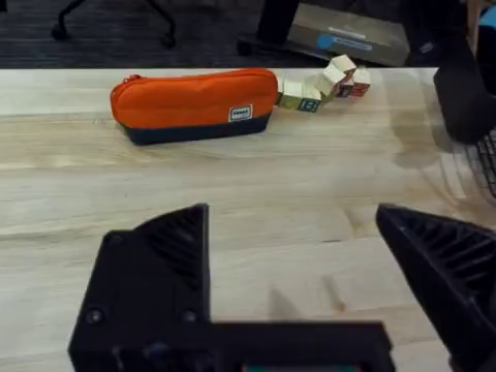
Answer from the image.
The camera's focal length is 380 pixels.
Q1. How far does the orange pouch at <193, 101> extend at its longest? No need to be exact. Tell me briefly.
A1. End to end, the orange pouch at <193, 101> spans about 23cm.

